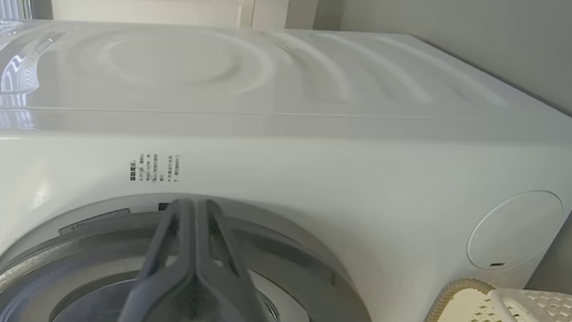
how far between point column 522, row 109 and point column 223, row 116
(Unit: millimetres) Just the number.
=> 317
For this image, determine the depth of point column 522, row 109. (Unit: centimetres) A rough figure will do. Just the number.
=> 50
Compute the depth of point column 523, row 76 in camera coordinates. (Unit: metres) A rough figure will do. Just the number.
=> 0.57
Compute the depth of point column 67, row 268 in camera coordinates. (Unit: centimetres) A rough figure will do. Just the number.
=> 35
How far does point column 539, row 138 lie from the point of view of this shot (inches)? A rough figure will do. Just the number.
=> 18
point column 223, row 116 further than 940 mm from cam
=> No.
